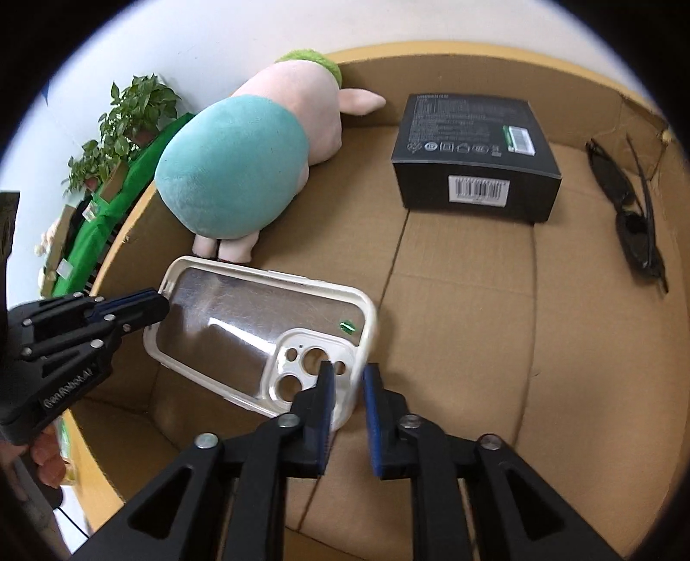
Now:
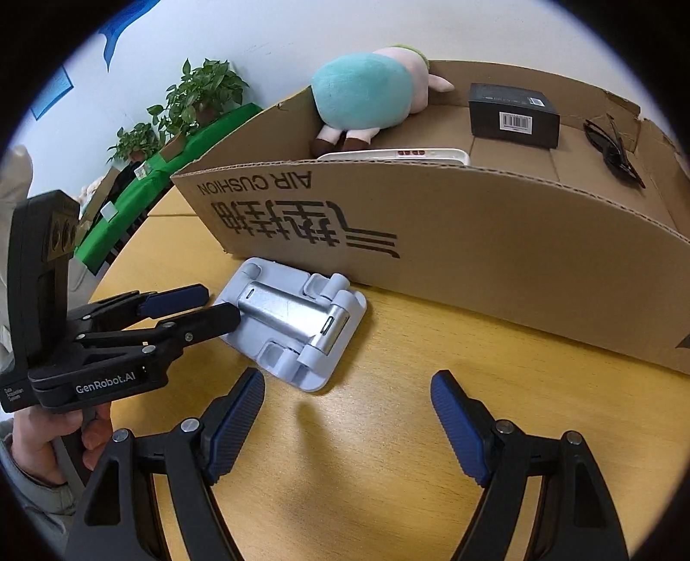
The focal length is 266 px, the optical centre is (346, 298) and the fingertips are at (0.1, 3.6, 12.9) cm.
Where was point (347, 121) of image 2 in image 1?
[212, 234]
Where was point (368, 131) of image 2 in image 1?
[243, 242]
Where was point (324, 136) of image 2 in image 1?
[198, 249]
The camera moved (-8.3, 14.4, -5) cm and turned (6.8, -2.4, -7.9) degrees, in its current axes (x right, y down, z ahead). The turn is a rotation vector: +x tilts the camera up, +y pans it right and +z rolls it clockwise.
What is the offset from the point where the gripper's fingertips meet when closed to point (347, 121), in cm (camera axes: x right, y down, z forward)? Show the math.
Same point in image 1: (212, 234)
Lens distortion: too large to triangulate
Depth ≈ 22.7 cm
Right of the camera ≈ 0.1 cm
Down from the camera ≈ -18.0 cm
Offset = (right, down, depth) - fingertips = (0.1, -18.0, 22.7) - (0.1, 3.6, 12.9) = (0.0, -21.6, 9.8) cm
Is that point where the fingertips would close? no
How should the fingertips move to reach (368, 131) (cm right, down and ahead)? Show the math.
Same point in image 1: (243, 242)
Lens distortion: too large to triangulate
Depth ≈ 23.2 cm
Right of the camera ≈ 2.2 cm
Down from the camera ≈ -17.0 cm
Offset = (right, down, depth) - fingertips = (2.2, -17.0, 23.2) - (0.1, 3.6, 12.9) = (2.1, -20.6, 10.3) cm
Is that point where the fingertips would close? no
